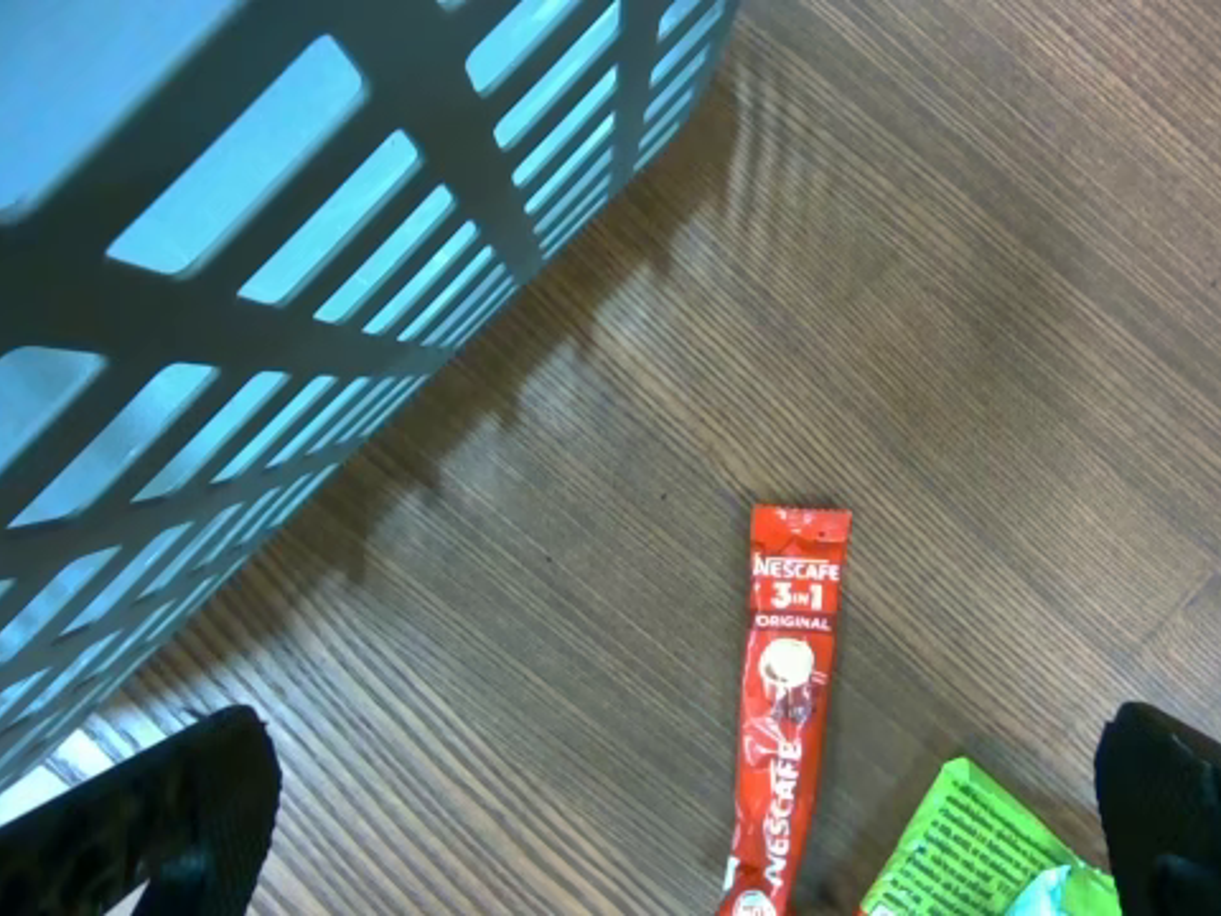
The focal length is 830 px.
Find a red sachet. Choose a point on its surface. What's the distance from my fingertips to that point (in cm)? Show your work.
Where the fingertips would meet: pixel (684, 752), depth: about 9.5 cm
Red sachet: pixel (800, 535), depth: about 28.5 cm
Forward = object depth - fingertip depth = 28.5 - 9.5 = 19.0 cm
Right of the fingertips: about 3.8 cm
Down from the fingertips: about -0.8 cm
Distance = sqrt(forward^2 + right^2 + down^2) = sqrt(19.0^2 + 3.8^2 + (-0.8)^2) = 19.4 cm
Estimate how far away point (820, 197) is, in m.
0.292
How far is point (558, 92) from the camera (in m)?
0.149
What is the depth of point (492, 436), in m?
0.287
